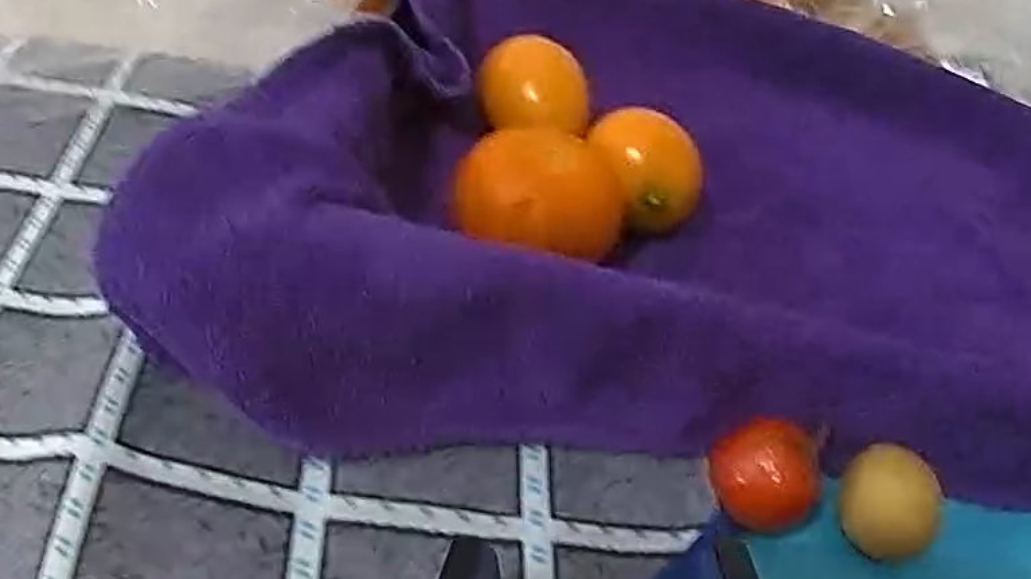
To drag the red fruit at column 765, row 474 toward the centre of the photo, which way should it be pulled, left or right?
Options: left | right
left
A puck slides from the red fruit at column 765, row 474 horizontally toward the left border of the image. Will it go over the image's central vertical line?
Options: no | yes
yes
